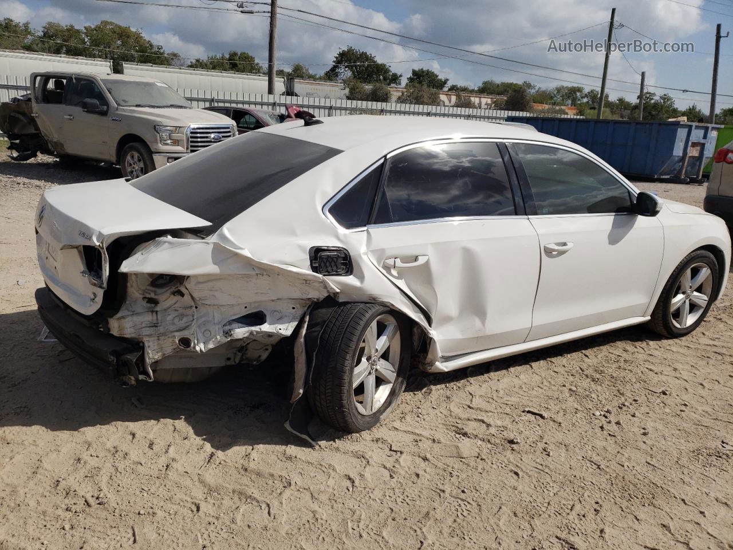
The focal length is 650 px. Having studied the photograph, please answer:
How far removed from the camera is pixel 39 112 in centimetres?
1258

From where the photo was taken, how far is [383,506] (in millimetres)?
2961

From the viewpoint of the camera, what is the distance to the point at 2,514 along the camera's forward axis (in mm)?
2736

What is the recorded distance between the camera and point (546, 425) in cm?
377

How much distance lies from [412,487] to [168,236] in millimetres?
1682

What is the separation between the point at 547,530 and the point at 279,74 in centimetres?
5465

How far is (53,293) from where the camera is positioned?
367 cm

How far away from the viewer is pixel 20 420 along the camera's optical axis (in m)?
3.47

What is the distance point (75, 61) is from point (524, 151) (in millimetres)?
31231

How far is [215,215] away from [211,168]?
2.42 feet

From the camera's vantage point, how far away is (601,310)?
4.50 meters

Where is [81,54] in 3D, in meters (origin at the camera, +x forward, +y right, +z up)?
(55.56, -24.51, 18.99)

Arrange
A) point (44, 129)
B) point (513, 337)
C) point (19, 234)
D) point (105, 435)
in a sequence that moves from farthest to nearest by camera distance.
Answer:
point (44, 129) → point (19, 234) → point (513, 337) → point (105, 435)

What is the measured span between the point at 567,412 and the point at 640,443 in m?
0.45

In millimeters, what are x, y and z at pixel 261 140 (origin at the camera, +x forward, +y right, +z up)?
(4113, -669, 855)

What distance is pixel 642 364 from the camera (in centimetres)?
475

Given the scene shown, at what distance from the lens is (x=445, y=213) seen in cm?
370

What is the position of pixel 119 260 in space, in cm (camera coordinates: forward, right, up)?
(312, -119, 7)

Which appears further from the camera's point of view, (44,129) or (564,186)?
(44,129)

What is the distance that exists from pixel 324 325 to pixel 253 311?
14.1 inches

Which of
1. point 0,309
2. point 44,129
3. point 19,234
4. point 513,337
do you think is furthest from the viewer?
point 44,129

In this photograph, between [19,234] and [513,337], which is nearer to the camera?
[513,337]

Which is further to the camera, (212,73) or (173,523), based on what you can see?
(212,73)
